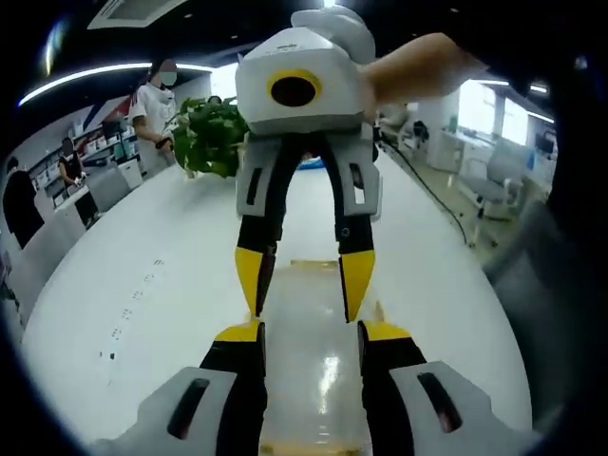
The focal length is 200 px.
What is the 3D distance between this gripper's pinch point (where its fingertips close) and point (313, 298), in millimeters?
131

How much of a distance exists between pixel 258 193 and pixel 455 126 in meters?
3.935

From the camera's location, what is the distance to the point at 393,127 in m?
2.601

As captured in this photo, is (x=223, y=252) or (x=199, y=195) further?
(x=199, y=195)

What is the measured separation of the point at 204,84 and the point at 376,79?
597.4 centimetres

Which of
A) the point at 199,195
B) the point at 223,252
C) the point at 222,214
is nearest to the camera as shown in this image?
the point at 223,252

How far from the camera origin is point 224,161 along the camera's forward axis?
1.603ft

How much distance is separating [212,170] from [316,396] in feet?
1.858

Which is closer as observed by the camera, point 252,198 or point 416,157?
point 252,198

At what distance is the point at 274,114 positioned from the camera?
0.346 ft

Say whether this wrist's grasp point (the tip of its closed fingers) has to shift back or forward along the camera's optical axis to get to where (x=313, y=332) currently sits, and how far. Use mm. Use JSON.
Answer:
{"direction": "forward", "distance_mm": 84}

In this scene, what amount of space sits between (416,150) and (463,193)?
1.545 m

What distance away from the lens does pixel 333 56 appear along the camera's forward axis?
6.9 centimetres

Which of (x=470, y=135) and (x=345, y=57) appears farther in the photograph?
(x=470, y=135)

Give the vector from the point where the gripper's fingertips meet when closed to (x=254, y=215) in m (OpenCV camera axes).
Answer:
(-0.035, -0.059, 0.005)

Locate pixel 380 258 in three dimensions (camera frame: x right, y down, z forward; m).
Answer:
(0.111, 0.049, 0.304)

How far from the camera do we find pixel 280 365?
17.4 cm

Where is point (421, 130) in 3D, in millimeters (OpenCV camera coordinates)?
(2089, -1830, 3055)

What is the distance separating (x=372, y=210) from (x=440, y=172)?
3709 millimetres

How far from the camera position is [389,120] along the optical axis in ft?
8.389

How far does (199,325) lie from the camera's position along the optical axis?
0.677 feet

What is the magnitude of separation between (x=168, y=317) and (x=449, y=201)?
8.899ft

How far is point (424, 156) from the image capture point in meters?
3.208

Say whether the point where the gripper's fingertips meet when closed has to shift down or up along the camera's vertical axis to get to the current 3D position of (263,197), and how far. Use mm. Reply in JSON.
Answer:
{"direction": "up", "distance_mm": 71}

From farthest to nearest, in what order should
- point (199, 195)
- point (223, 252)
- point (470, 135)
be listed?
1. point (470, 135)
2. point (199, 195)
3. point (223, 252)

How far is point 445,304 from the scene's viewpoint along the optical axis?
219 mm

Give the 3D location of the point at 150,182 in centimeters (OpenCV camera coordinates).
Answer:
(-77.8, -21.9, 73.4)
